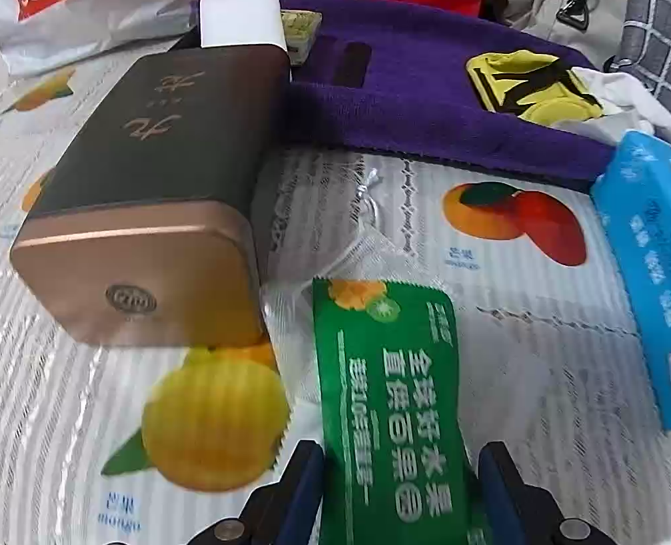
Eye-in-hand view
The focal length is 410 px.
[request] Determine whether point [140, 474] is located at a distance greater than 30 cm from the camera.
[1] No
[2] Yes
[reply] 1
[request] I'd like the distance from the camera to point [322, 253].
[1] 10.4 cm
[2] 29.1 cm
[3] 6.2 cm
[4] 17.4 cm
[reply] 4
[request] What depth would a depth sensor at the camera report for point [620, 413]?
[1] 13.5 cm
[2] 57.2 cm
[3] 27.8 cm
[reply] 1
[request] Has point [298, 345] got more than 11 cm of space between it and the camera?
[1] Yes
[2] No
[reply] 1
